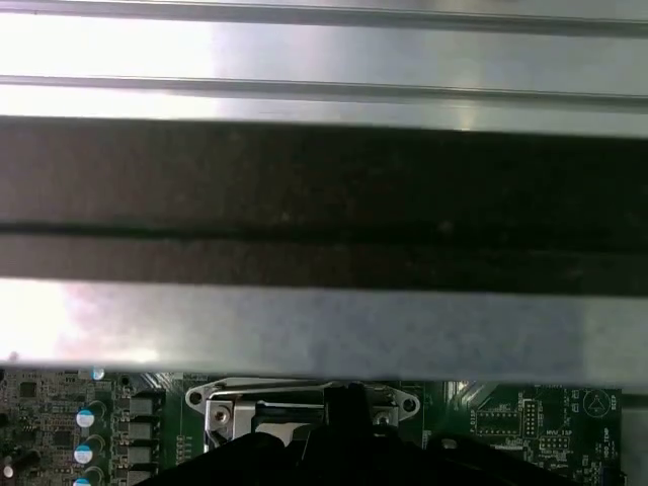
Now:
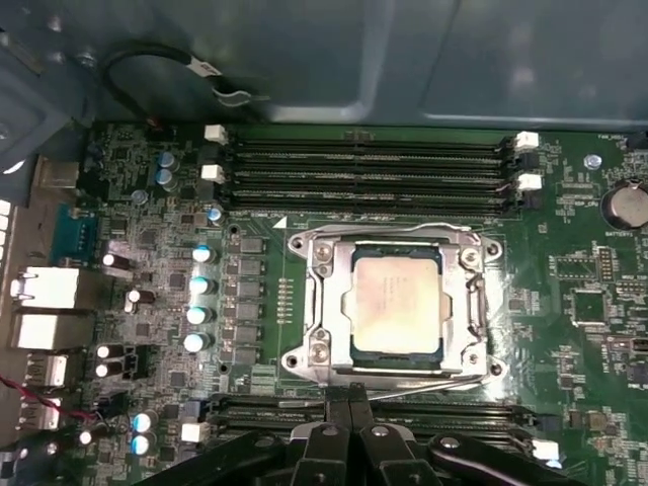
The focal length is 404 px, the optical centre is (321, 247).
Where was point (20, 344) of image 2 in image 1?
out of view
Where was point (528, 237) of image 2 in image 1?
[449, 390]
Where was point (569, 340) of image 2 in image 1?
out of view
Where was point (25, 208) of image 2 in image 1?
out of view
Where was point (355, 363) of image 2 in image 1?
out of view
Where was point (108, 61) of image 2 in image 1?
out of view
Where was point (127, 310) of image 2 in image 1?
[5, 476]
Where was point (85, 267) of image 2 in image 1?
out of view
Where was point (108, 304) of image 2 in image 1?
out of view
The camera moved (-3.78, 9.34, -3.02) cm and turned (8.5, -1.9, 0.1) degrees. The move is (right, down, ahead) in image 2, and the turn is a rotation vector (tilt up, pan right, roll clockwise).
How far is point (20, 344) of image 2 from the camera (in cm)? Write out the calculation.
Match in image 1: out of view, so can't triangulate
Estimated depth ≈ 16.3 cm
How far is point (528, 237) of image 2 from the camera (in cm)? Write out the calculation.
Match in image 1: (449, 390)
Lens distortion: small
Corrected for the turn = (449, 390) rotated by (-8.5, 1.9, -0.1) degrees = (474, 464)
Disparity in y = 464 − 237 = 227 px
Pixels from centre = 464 − 247 = 217 px
Depth = (focal length × move down − pixels from centre × move ahead) / disparity = (404 × 9.34 − 217 × (-3.02)) / 227 = (3773.36 − (-655.34)) / 227 = 4428.7 / 227 = 19.5 cm
